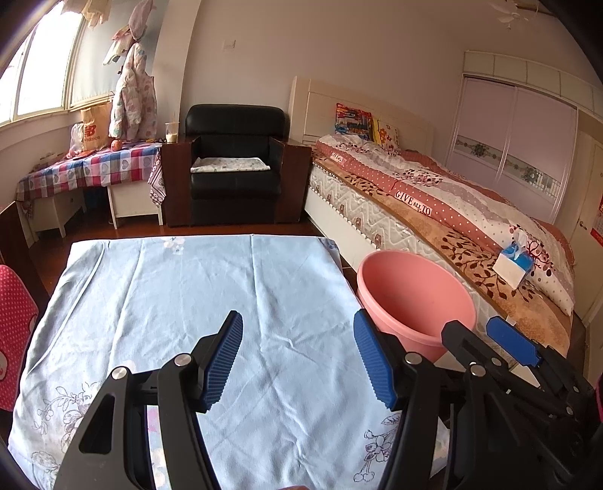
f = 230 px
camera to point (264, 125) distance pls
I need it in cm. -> 164.1 cm.
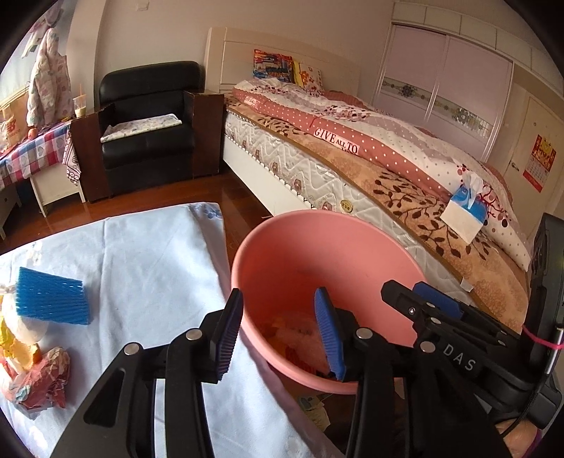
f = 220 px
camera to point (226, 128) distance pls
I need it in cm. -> 117.0 cm.
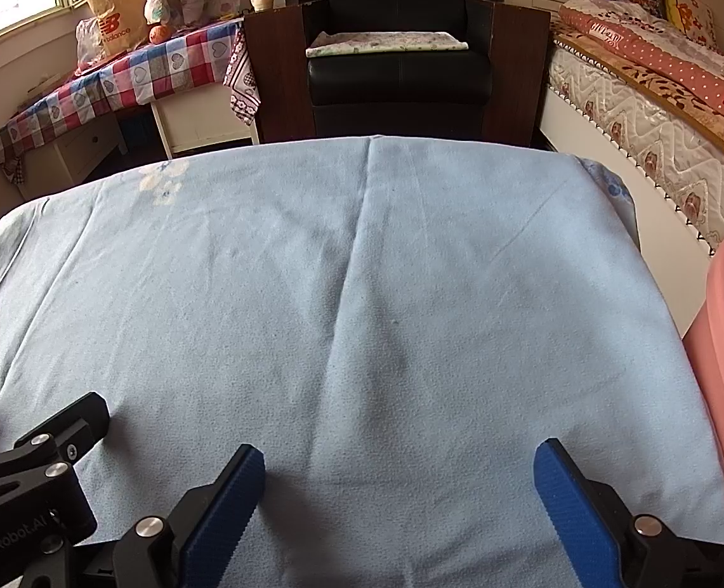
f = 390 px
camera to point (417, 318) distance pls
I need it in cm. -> 15.6 cm.
